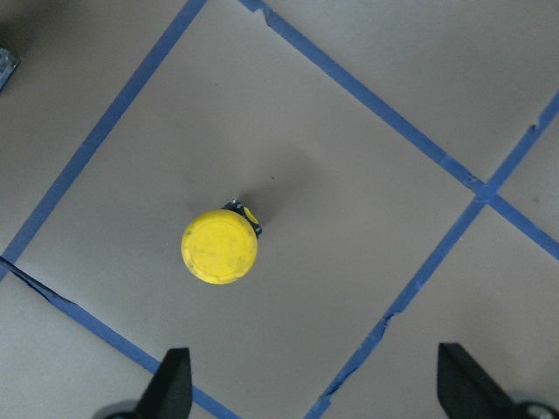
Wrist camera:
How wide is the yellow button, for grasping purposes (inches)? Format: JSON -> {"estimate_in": 1.5}
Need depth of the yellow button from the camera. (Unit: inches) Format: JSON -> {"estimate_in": 8.1}
